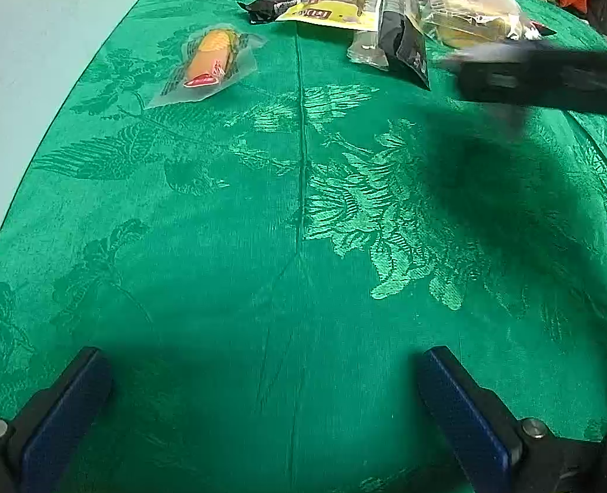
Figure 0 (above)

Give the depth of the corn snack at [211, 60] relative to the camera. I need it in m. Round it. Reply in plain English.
The camera is separated from the corn snack at [211, 60] by 0.18 metres.

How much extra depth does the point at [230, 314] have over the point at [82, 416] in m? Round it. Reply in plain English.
From the camera, the point at [230, 314] is more distant than the point at [82, 416] by 0.04 metres.

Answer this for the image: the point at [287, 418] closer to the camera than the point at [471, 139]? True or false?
True.

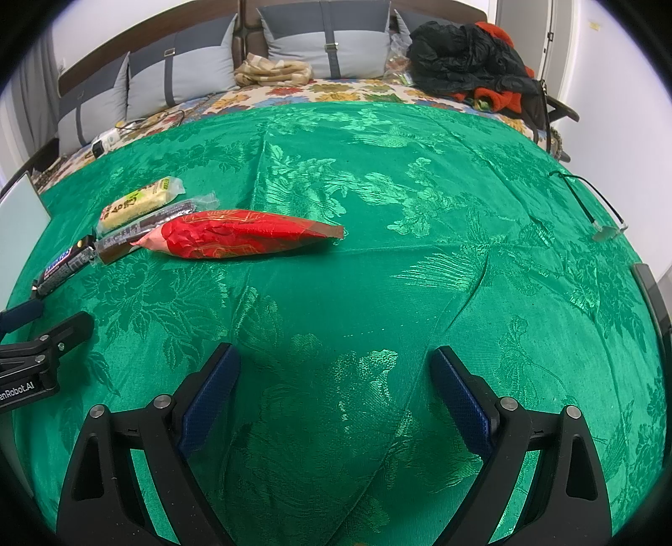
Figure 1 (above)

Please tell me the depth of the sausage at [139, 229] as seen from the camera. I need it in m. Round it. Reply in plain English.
In camera coordinates, the sausage at [139, 229] has a depth of 0.16 metres.

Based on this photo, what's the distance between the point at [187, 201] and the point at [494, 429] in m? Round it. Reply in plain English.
The 3D distance between the point at [187, 201] and the point at [494, 429] comes to 0.23 metres.

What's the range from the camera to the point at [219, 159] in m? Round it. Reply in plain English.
The distance from the camera to the point at [219, 159] is 0.24 metres.

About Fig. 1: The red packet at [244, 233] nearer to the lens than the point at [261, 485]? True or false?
False.

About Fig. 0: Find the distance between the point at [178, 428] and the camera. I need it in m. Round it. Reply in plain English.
The point at [178, 428] has a depth from the camera of 0.10 metres.

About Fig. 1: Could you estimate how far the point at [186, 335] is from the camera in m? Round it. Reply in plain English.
The distance between the camera and the point at [186, 335] comes out to 0.12 metres.

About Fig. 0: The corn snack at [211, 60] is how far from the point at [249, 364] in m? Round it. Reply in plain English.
The straight-line distance between the point at [249, 364] and the corn snack at [211, 60] is 0.16 metres.

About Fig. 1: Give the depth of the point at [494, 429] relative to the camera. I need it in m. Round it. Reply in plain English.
The z-distance from the camera to the point at [494, 429] is 0.06 metres.

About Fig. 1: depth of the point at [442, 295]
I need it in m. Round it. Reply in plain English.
Measured from the camera, the point at [442, 295] is 0.14 metres away.

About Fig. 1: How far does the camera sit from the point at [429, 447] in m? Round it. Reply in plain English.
The z-distance from the camera to the point at [429, 447] is 0.09 metres.

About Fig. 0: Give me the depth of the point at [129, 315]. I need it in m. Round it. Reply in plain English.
In camera coordinates, the point at [129, 315] has a depth of 0.12 metres.

